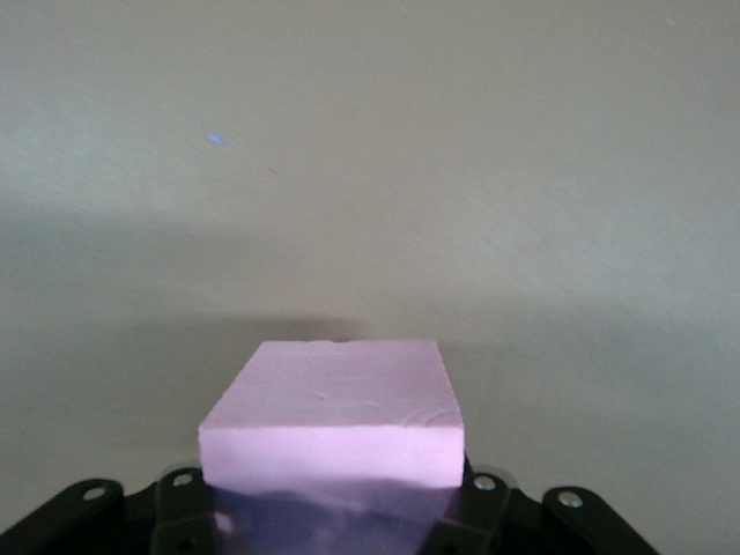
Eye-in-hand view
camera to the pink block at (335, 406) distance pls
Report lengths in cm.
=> 11.4
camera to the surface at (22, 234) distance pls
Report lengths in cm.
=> 21.1
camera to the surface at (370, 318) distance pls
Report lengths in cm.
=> 22.3
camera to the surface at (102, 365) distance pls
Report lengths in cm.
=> 21.8
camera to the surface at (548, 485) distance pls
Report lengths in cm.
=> 23.6
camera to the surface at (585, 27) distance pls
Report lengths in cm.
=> 21.9
